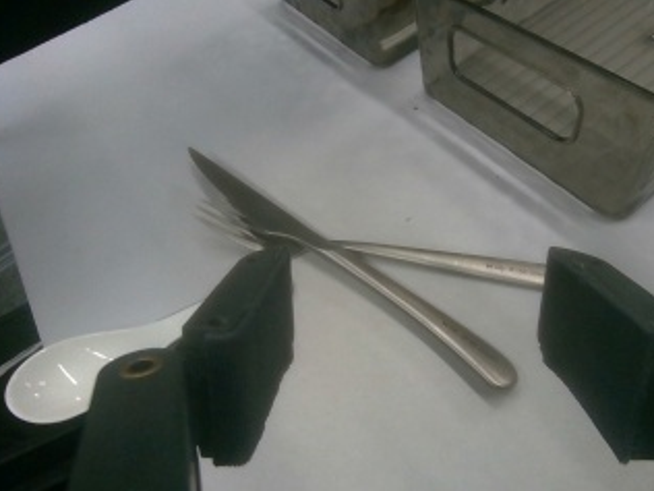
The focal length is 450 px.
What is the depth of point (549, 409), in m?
0.182
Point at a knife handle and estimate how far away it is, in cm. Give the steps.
Position in the image: (466, 344)
Opposite edges: (342, 251), (513, 382)
Apparent span = sqrt((513 - 342)^2 + (382 - 251)^2) = 215 px
Actual span ≈ 10.1 cm
Depth = focal length * actual span / apparent span = 450 * 10.1 / 215 = 21.1 cm
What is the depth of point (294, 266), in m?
0.240
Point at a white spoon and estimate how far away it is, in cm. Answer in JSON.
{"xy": [48, 390], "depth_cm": 20.5}
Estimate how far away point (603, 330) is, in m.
0.079
